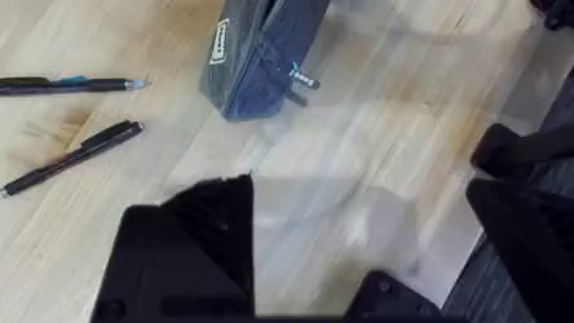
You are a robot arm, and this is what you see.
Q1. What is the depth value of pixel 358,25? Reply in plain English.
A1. I'd say 0.452 m.

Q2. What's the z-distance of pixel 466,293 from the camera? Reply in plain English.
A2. It's 1.293 m away.

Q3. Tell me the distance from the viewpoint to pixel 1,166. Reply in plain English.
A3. Maybe 0.404 m.

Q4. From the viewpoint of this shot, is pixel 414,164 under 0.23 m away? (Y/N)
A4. N

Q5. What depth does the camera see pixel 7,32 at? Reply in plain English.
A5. 0.416 m from the camera.

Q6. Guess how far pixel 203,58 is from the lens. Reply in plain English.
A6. 0.433 m or so.

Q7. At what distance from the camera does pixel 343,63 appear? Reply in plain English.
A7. Roughly 0.446 m from the viewpoint.

